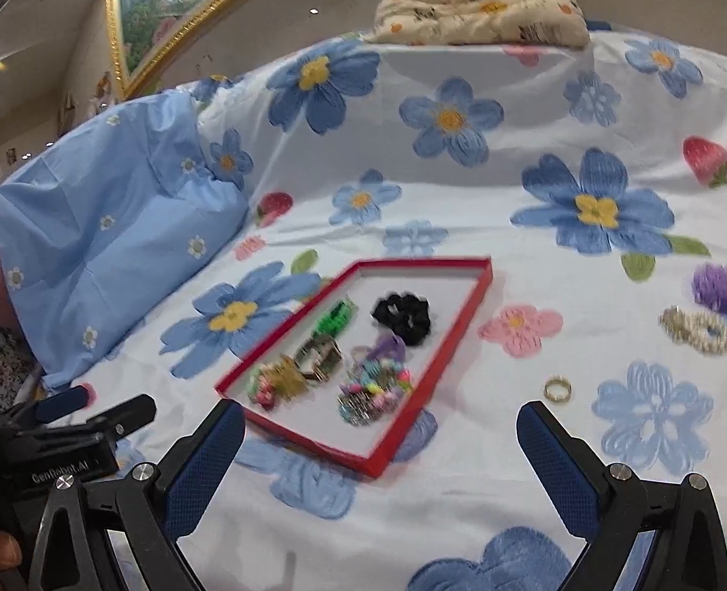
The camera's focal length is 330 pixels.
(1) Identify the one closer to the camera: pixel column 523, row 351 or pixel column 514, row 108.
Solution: Pixel column 523, row 351, by the look of it.
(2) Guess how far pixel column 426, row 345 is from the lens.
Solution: It's about 12.4 inches away.
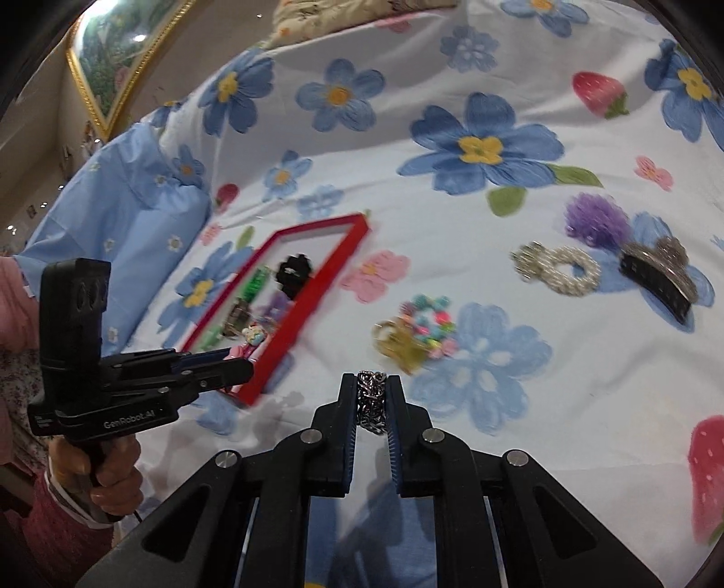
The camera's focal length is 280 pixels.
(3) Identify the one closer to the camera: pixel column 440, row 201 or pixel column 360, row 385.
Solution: Pixel column 360, row 385, by the look of it.
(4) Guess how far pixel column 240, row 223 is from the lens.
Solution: It's about 23.8 inches away.
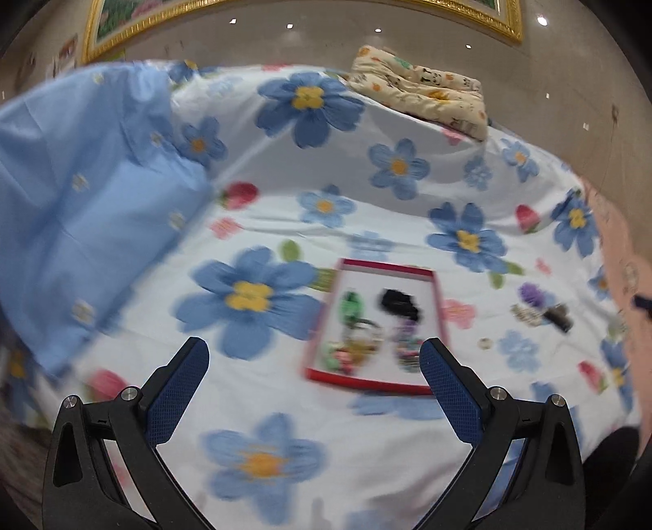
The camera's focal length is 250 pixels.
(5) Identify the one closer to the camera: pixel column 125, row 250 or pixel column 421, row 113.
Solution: Pixel column 125, row 250, by the look of it.
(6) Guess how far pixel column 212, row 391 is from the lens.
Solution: It's about 11.3 inches away.
